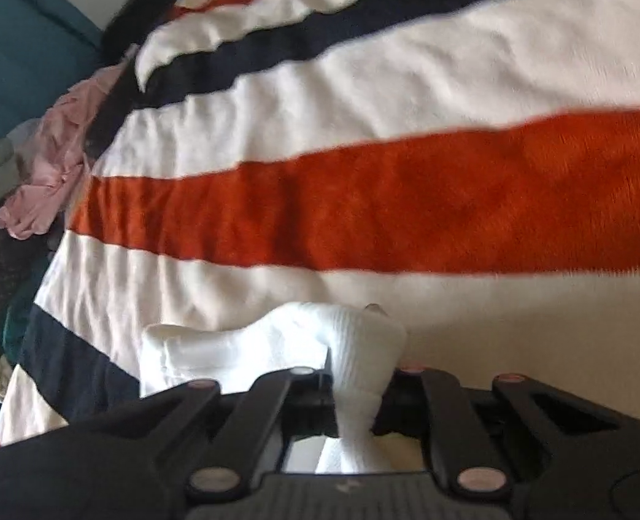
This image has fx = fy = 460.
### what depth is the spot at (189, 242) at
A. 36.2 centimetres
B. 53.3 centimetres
A.

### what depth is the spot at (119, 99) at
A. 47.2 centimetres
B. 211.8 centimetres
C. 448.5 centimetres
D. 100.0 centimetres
D.

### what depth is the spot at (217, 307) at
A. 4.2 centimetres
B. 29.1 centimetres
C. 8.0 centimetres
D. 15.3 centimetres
B.

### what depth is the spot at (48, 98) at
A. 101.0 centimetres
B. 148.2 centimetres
B.

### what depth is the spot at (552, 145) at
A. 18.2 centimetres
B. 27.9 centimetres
A.

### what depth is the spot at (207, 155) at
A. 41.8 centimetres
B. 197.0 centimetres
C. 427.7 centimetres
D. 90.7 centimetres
A.

